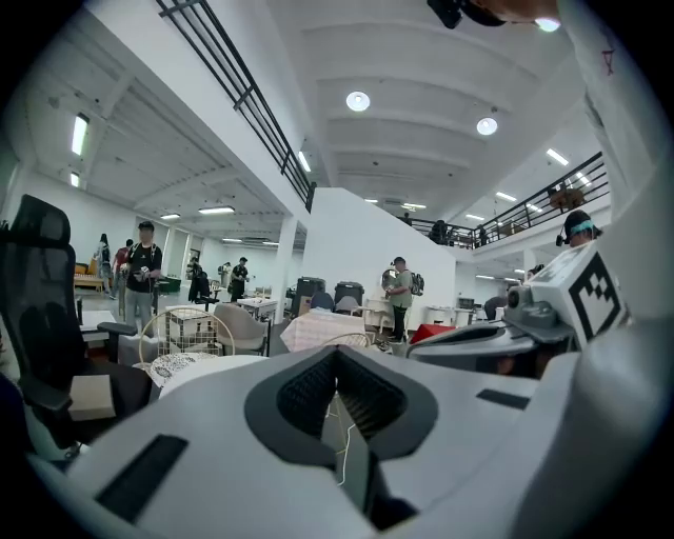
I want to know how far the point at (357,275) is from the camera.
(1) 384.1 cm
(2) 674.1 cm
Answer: (1) 384.1 cm
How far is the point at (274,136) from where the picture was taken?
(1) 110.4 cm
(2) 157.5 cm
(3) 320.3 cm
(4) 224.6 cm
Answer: (4) 224.6 cm
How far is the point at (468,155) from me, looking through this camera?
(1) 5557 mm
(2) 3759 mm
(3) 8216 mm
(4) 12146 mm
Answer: (2) 3759 mm
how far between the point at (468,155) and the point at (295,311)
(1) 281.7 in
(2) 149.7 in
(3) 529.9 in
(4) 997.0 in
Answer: (1) 281.7 in
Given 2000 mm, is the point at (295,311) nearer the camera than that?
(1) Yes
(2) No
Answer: (2) No
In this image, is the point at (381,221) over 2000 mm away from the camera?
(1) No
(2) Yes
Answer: (2) Yes
